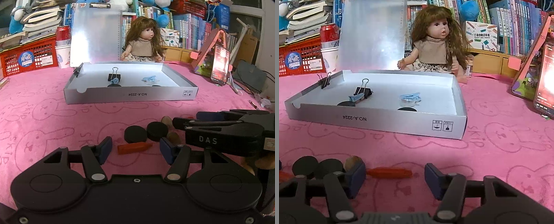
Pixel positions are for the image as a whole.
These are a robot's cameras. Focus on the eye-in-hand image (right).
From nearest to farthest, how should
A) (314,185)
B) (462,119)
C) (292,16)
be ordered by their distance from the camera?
(314,185)
(462,119)
(292,16)

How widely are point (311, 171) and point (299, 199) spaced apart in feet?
0.386

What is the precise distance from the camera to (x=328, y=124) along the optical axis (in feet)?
0.802

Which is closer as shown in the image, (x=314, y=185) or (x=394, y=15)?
(x=314, y=185)

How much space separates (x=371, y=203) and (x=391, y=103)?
0.211 metres

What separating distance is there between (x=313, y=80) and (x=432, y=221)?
57.6 cm

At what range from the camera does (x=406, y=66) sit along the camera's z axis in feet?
1.679

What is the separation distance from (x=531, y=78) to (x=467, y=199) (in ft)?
1.274

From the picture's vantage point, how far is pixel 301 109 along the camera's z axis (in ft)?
0.785

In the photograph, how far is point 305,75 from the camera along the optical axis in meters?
0.567

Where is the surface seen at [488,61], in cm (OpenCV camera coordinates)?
(25.1, -17.6, 55.1)

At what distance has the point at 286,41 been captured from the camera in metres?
0.516

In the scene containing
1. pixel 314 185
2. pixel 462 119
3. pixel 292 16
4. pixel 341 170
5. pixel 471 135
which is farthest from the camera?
pixel 292 16

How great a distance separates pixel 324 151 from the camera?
19.2 centimetres

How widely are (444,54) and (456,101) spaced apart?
0.231 metres

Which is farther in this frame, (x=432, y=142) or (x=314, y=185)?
(x=432, y=142)

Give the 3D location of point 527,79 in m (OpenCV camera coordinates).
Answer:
(0.292, -0.087, 0.381)

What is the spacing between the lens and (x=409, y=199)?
142 mm

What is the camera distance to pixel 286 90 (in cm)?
40.8

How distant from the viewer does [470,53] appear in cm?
55.6

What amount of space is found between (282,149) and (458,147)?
0.240m

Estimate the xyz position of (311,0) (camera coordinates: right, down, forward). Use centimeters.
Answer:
(-39.9, -45.9, 49.3)
